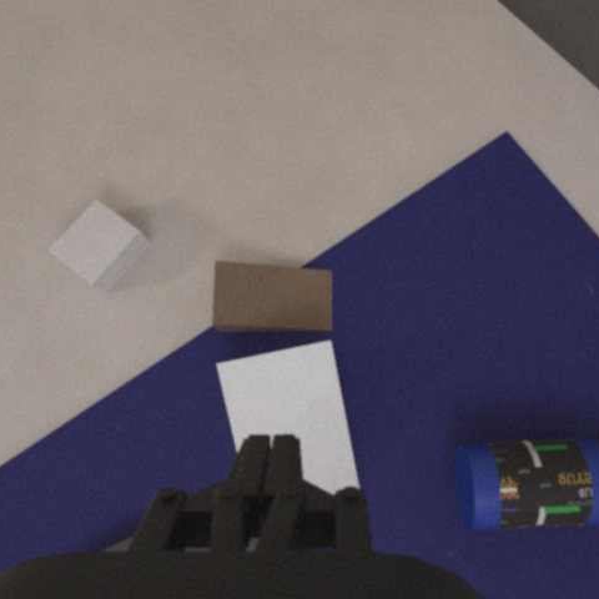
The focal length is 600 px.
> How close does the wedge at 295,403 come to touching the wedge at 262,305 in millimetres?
16 mm
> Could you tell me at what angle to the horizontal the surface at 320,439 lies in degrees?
26 deg
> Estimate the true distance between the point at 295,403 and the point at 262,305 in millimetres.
73 mm
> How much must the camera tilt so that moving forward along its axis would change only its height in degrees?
16 deg
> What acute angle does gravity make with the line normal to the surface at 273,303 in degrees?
17 deg
